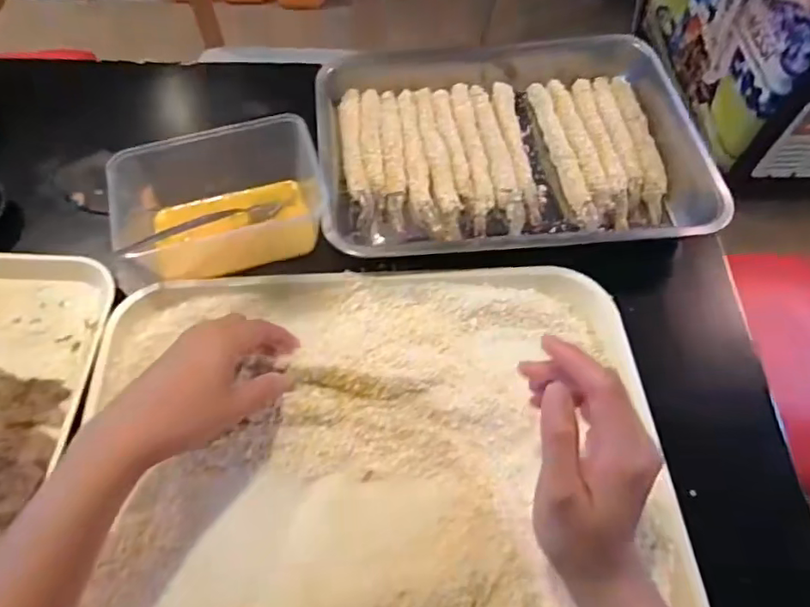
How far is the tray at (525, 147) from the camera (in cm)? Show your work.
Edges: (319, 168), (705, 144)
Physical span ≈ 38.2 cm
Span in pixels = sqrt((705 - 319)^2 + (168 - 144)^2) = 387 px
Focal length ≈ 550 px
Distance from the camera = focal length * physical span / span in pixels = 550 * 38.2 / 387 = 54.3 cm
